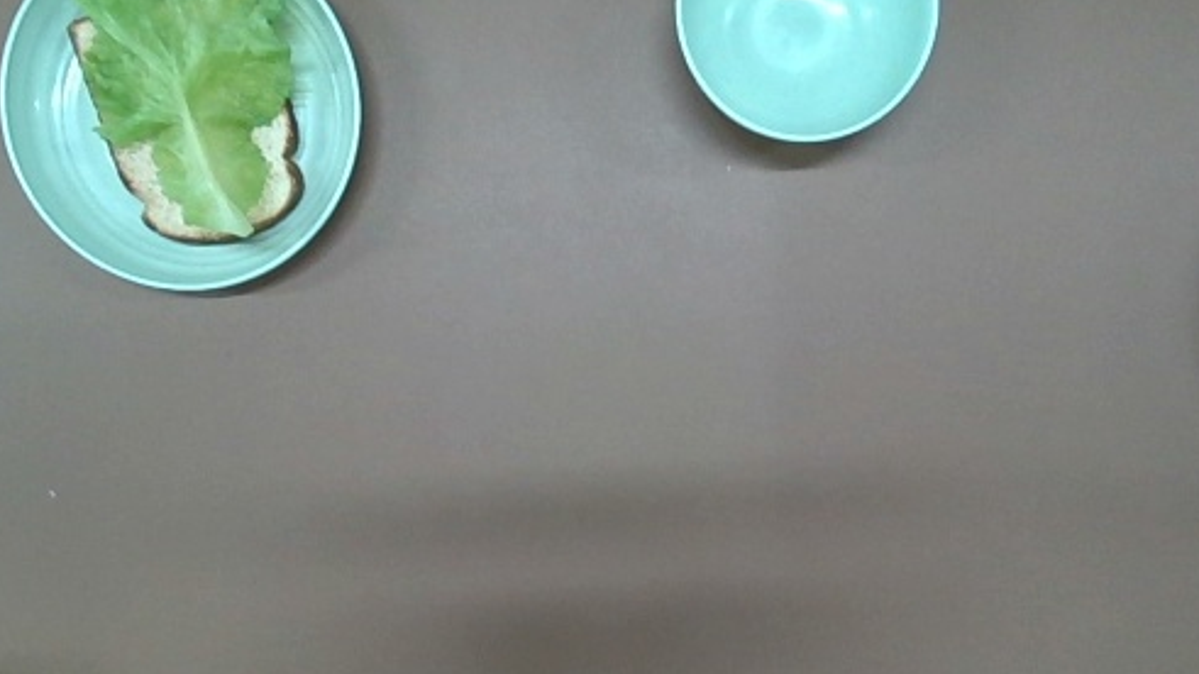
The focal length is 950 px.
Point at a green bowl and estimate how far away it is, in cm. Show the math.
Position in the image: (807, 3)
Edge pixels: (677, 6), (936, 6)
Size in pixels = 936 − 677 = 259 px
Real size ≈ 13.6 cm
Depth = focal length × real size ÷ size in pixels = 950 × 13.6 ÷ 259 = 49.9 cm
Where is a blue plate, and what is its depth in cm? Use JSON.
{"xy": [62, 162], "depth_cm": 53.4}
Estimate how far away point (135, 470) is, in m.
0.566
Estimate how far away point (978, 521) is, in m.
0.563
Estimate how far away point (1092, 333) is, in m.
0.551
